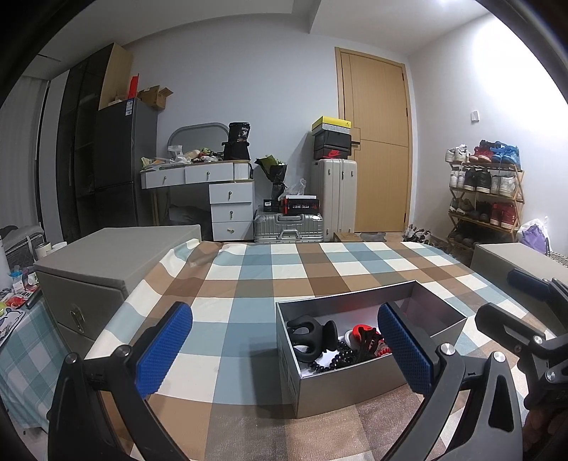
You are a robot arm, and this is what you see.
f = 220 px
depth order the point at [215, 306] vs the point at [328, 109] - farther = the point at [328, 109]
the point at [387, 127] vs the point at [233, 267] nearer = the point at [233, 267]
the point at [103, 187] camera distance = 143 cm
straight-line distance the point at [328, 109] to the point at [215, 306] = 219 cm
the point at [230, 299]–the point at [202, 152] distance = 165 cm
est. distance the point at [387, 127] to the point at [103, 187] = 293 cm
camera range to the point at [230, 299] = 32 cm
